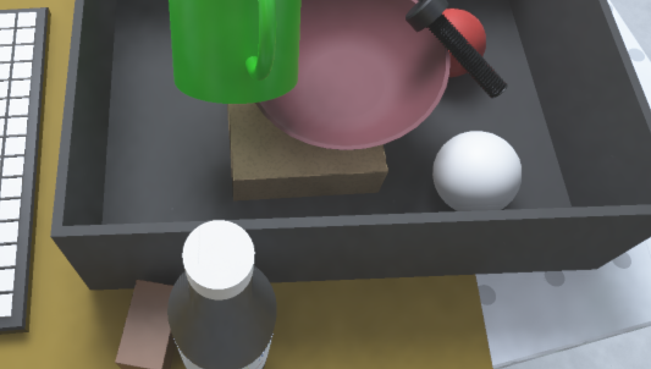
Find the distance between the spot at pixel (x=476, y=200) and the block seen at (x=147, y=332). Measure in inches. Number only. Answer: 10.2
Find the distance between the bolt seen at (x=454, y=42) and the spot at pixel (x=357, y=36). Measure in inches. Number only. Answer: 3.6
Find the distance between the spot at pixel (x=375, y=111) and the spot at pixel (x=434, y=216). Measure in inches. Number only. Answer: 5.2
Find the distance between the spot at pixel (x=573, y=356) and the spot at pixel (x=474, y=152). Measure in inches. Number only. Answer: 37.8
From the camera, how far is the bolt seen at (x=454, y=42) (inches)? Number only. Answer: 18.8
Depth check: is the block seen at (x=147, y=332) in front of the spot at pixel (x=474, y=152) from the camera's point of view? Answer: yep
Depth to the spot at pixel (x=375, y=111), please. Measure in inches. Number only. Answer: 20.2
